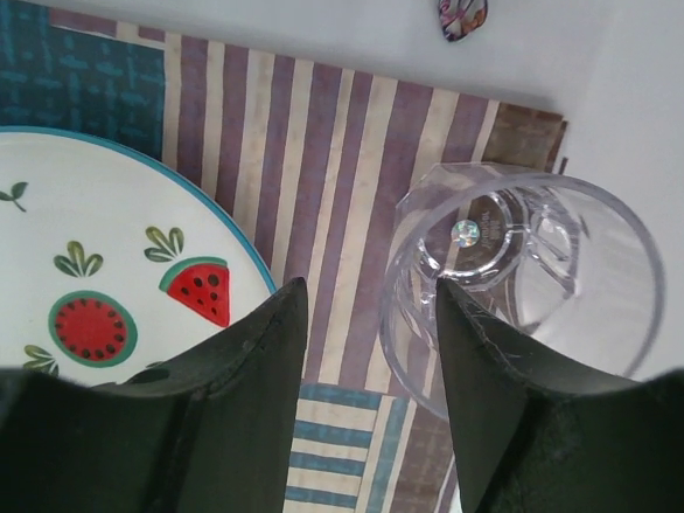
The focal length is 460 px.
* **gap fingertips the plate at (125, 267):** 13.1 centimeters
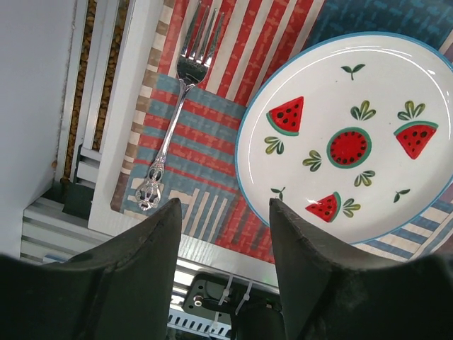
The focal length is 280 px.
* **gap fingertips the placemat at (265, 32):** 15.5 centimeters
